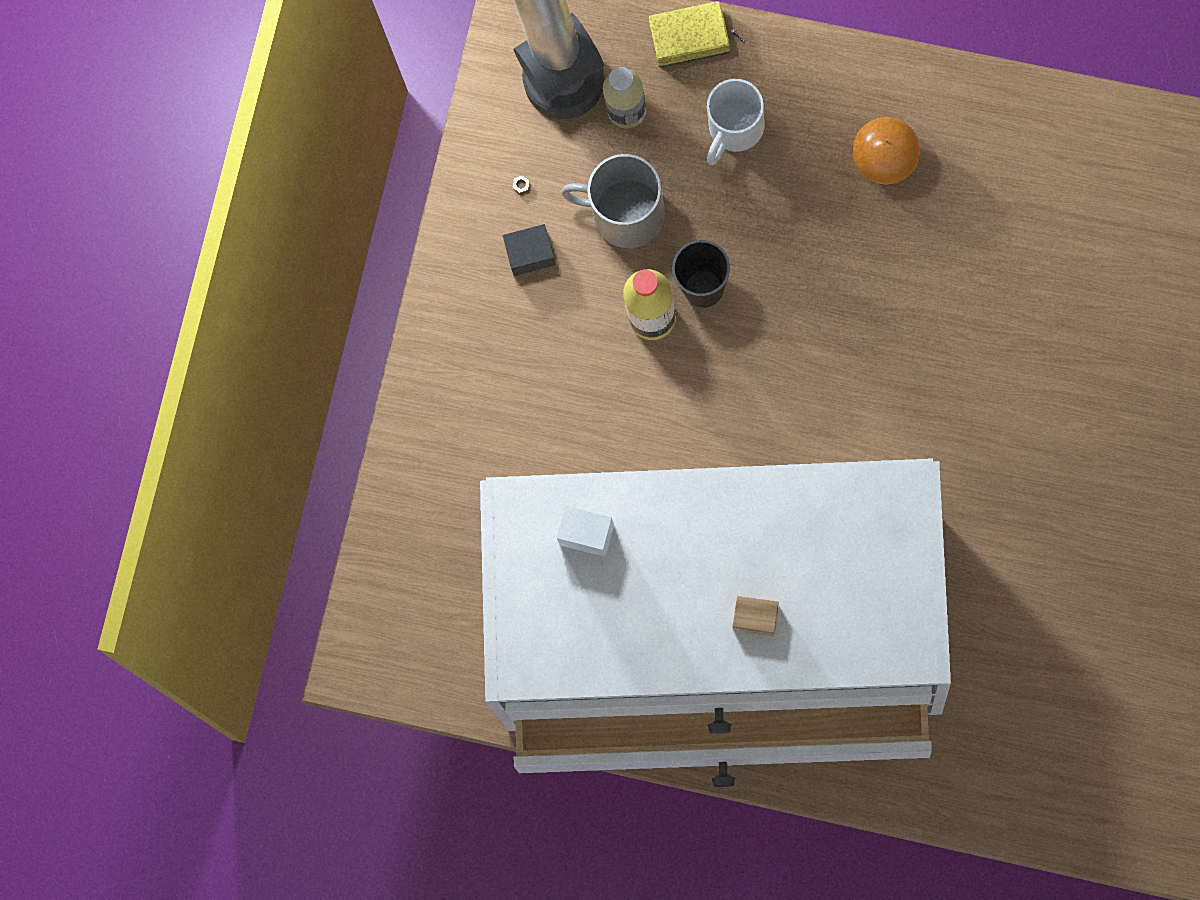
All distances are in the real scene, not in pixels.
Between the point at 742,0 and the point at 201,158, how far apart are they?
2.787 ft

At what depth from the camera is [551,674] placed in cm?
387.2

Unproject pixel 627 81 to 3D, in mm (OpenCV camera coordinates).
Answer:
(34, -454, 4176)

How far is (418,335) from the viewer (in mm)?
4262

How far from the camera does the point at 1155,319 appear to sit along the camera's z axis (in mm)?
4205

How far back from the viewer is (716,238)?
13.982ft

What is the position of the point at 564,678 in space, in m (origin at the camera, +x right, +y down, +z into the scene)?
(-0.041, 0.261, 3.870)

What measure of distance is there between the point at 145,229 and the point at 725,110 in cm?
116.4

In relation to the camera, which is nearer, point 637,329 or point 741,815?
point 637,329

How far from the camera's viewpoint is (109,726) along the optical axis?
4.941m

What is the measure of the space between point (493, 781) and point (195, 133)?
1.084 m

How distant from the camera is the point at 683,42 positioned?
428.0cm

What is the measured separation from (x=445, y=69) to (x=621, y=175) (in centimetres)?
92.2

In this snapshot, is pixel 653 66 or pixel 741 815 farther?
pixel 741 815

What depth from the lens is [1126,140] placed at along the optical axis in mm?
4253

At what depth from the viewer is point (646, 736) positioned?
4.033m

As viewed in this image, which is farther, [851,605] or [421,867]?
[421,867]
